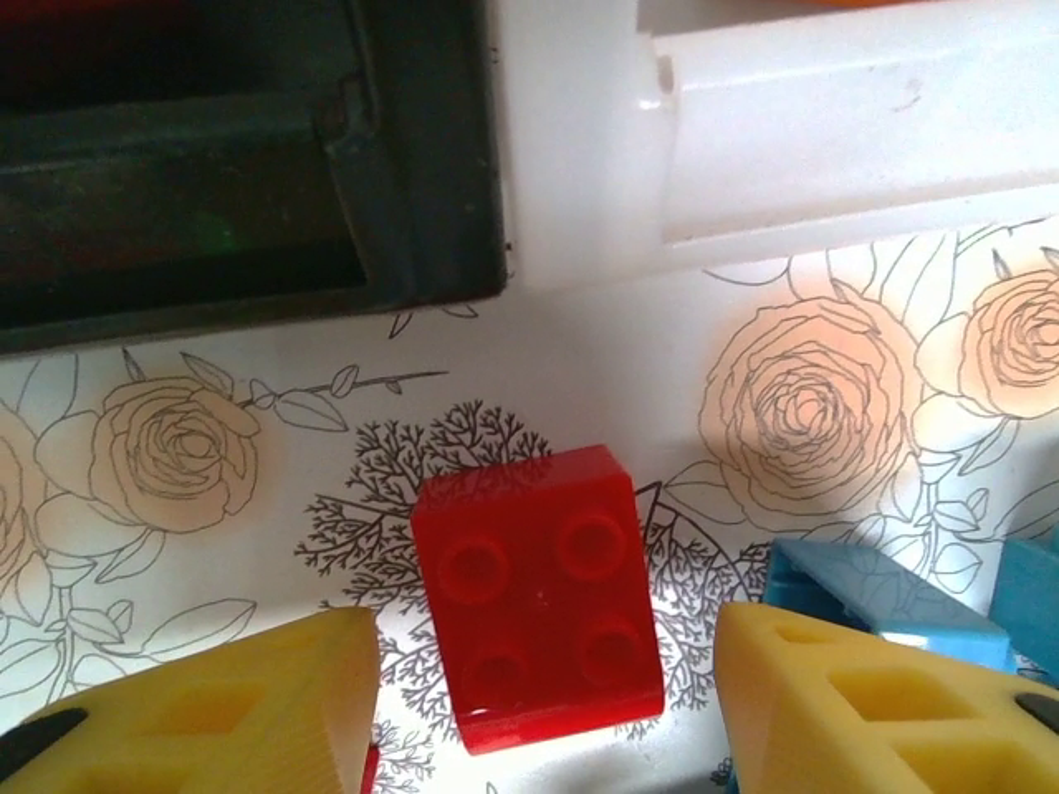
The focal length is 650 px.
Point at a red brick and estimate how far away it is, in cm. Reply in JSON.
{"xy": [530, 563], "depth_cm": 8.8}
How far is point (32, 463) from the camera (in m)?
0.10
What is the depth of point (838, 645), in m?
0.07
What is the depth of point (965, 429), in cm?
11.3
